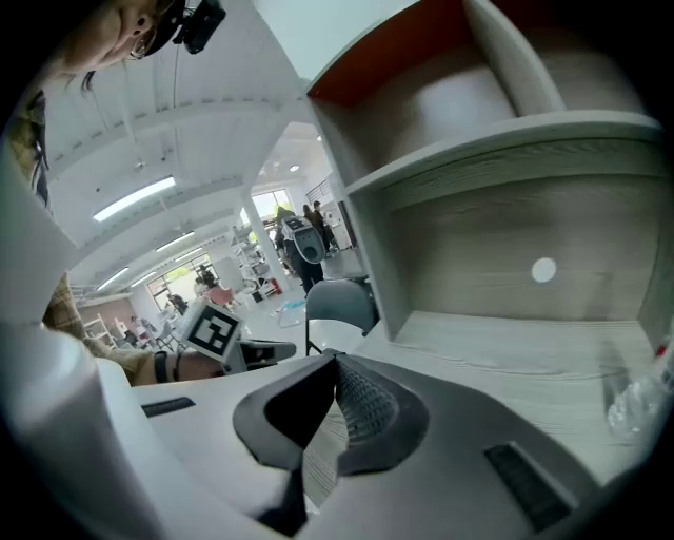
Estimate the camera's range to the spot at (285, 297).
Options: 3211 millimeters | 2003 millimeters | 1249 millimeters | 779 millimeters
3211 millimeters
Of the spot at (338, 343) and the spot at (429, 207), which has the smaller depth?
Options: the spot at (338, 343) | the spot at (429, 207)
the spot at (429, 207)
Estimate how far from the lens the spot at (259, 355) is.
Options: 105 millimeters | 223 millimeters
223 millimeters
Any idea how far the spot at (477, 234) is from the spot at (285, 297)?
Options: 3309 millimeters | 6455 millimeters
3309 millimeters
150 millimeters: is the spot at (477, 234) farther than that from the camera?
Options: Yes | No
Yes
